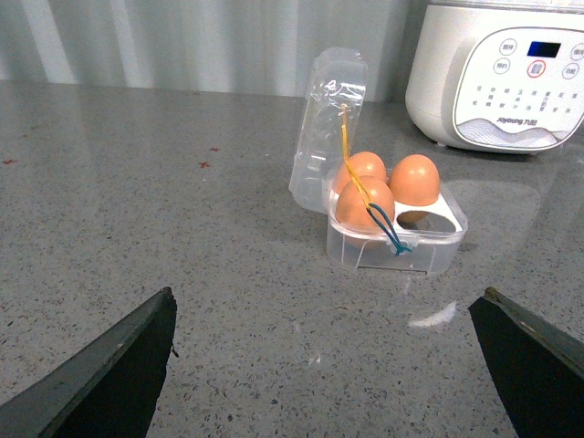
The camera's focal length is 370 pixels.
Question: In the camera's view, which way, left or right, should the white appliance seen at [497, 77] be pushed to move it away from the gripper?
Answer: right

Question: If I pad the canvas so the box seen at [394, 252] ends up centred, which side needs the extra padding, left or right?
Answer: right

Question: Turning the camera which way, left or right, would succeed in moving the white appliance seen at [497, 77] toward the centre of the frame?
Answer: right

